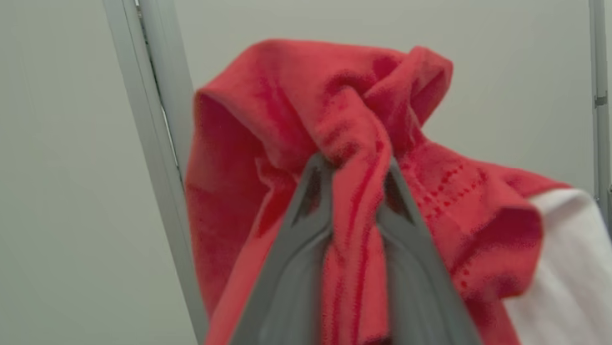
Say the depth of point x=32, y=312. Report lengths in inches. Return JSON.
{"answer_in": 17.9}
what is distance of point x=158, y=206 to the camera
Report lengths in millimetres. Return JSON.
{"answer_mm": 496}
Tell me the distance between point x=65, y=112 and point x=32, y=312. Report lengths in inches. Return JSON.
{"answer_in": 8.1}
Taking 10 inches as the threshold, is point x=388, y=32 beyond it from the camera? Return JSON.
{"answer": true}
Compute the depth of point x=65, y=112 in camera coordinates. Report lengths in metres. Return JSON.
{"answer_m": 0.438}
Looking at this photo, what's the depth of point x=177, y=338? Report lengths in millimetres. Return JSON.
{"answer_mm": 532}
